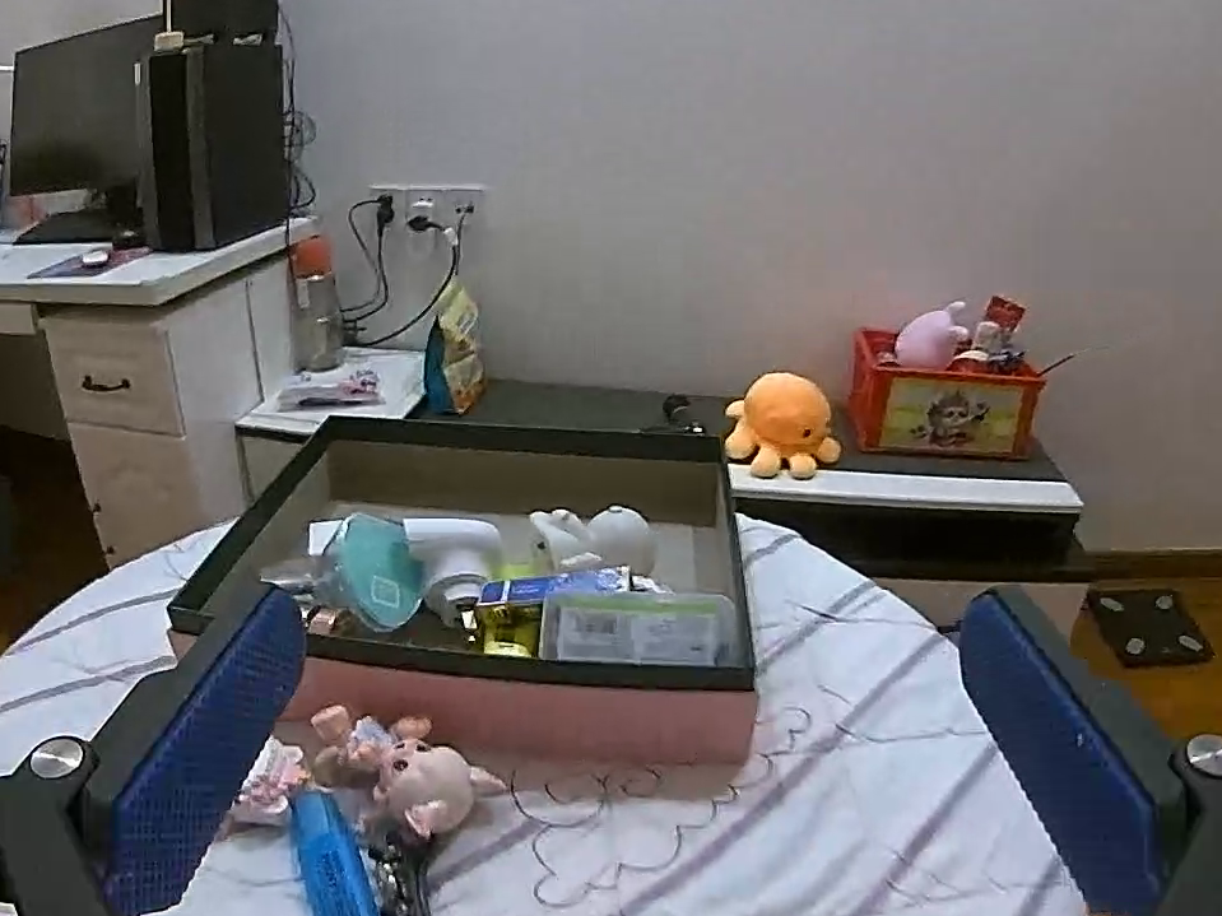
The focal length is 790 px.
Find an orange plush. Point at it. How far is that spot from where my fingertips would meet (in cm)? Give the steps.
Where the fingertips would meet: at (632, 585), depth ≈ 12.9 cm
Orange plush: at (777, 427), depth ≈ 125.0 cm
Forward = object depth - fingertip depth = 125.0 - 12.9 = 112.1 cm
Right of the fingertips ≈ 24.3 cm
Down from the fingertips ≈ 5.7 cm
Straight-line distance = √(forward² + right² + down²) = √(112.1² + 24.3² + 5.7²) = 114.8 cm
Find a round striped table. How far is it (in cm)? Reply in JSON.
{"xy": [771, 898], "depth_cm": 25.3}
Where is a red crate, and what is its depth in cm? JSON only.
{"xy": [949, 401], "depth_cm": 128.1}
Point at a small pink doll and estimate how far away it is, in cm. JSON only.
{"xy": [408, 771], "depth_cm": 27.8}
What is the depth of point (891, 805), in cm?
29.3
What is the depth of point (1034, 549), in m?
1.199
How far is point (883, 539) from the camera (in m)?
1.226
